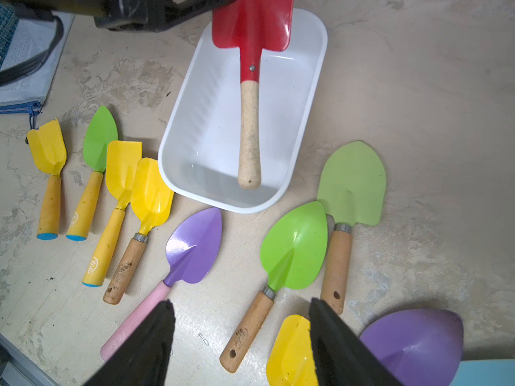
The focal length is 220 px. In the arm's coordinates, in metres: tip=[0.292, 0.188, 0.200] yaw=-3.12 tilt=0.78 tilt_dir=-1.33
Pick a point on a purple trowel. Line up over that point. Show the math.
Purple trowel: at (193, 244)
Spot straight below the gripper: (271, 281)
Gap right in the image ≈ -0.107 m
Gap up in the image ≈ 0.042 m
Image right, in the arm's axes = (cos(yaw), sin(yaw)) = (cos(-3.12), sin(-3.12)) = (-1.000, -0.022)
Image up, in the arm's axes = (-sin(yaw), cos(yaw)) = (0.022, -1.000)
Move = gap right × image right + gap up × image up = -0.107 × (-1.000, -0.022) + 0.042 × (0.022, -1.000) = (0.108, -0.040) m
Target = tip + move = (0.292, 0.188) + (0.108, -0.040) = (0.400, 0.148) m
Length of the move = √(0.108² + (-0.040)²) = 0.115 m
Lined up before moving (within 0.02 m)? 0.115 ≥ 0.02, so no
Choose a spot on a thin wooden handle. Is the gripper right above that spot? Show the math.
Thin wooden handle: at (231, 357)
Spot straight below the gripper: (271, 281)
Gap right in the image ≈ -0.044 m
Gap up in the image ≈ -0.070 m
Image right, in the arm's axes = (cos(yaw), sin(yaw)) = (cos(-3.12), sin(-3.12)) = (-1.000, -0.022)
Image up, in the arm's axes = (-sin(yaw), cos(yaw)) = (0.022, -1.000)
Move = gap right × image right + gap up × image up = -0.044 × (-1.000, -0.022) + (-0.070) × (0.022, -1.000) = (0.042, 0.071) m
Target = tip + move = (0.292, 0.188) + (0.042, 0.071) = (0.334, 0.259) m
Length of the move = √(0.042² + 0.071²) = 0.082 m
Lined up (within 0.02 m)? 0.082 ≥ 0.02, so no
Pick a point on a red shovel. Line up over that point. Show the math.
Red shovel: at (251, 24)
Spot straight below the gripper: (271, 281)
Gap right in the image ≈ 0.000 m
Gap up in the image ≈ 0.214 m
Image right, in the arm's axes = (cos(yaw), sin(yaw)) = (cos(-3.12), sin(-3.12)) = (-1.000, -0.022)
Image up, in the arm's axes = (-sin(yaw), cos(yaw)) = (0.022, -1.000)
Move = gap right × image right + gap up × image up = 0.000 × (-1.000, -0.022) + 0.214 × (0.022, -1.000) = (0.005, -0.214) m
Target = tip + move = (0.292, 0.188) + (0.005, -0.214) = (0.297, -0.026) m
Length of the move = √(0.005² + (-0.214)²) = 0.214 m
Lined up before moving (within 0.02 m)? 0.214 ≥ 0.02, so no
